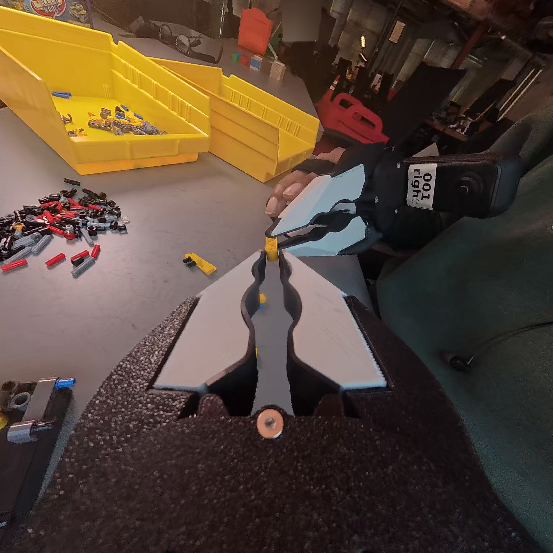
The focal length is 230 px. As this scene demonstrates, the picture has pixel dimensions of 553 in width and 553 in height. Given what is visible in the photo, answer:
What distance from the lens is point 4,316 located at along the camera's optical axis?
0.574 ft

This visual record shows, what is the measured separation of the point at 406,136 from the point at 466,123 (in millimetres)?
3740

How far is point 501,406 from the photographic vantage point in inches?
6.68

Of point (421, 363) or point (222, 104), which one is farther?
point (222, 104)

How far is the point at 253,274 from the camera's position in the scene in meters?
0.111

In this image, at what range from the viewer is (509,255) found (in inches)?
7.80

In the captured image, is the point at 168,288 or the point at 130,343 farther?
the point at 168,288

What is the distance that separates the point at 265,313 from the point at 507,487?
0.218 m

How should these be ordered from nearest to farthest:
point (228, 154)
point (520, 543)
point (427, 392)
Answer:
1. point (520, 543)
2. point (427, 392)
3. point (228, 154)

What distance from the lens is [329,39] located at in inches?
169.19

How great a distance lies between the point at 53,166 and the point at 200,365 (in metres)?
0.392

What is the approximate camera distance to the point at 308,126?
0.537 m

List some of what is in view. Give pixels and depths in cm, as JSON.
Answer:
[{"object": "grey table", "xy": [143, 299], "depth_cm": 21.9}]

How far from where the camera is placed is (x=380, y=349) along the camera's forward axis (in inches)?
2.93

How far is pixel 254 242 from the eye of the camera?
1.072 feet

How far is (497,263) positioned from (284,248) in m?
0.191

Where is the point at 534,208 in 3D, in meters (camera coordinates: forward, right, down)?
(0.204, 0.226, -0.059)

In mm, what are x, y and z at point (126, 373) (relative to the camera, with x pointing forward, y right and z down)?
(66, -43, 28)
